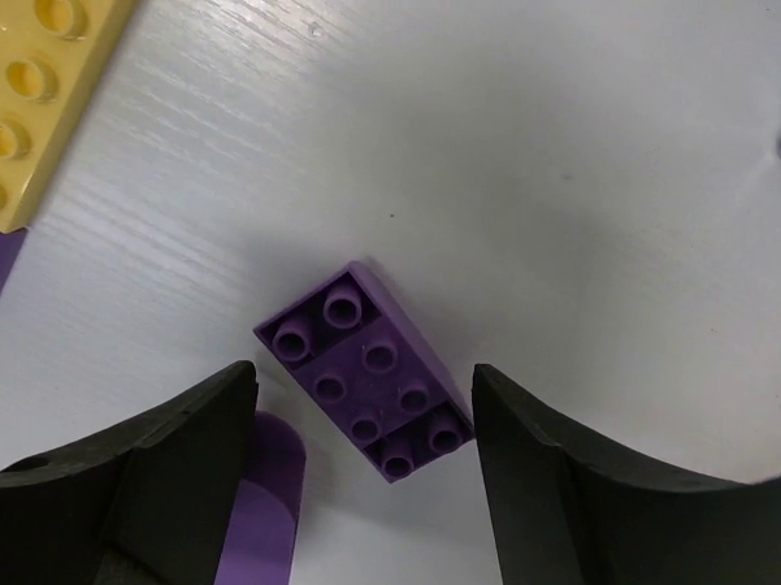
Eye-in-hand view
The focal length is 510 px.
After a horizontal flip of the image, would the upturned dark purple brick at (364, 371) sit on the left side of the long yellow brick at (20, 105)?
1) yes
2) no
1)
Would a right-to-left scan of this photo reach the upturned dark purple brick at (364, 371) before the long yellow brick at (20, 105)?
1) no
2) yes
2)
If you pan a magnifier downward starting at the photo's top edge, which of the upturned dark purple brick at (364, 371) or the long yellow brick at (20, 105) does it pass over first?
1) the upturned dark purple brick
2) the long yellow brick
2)
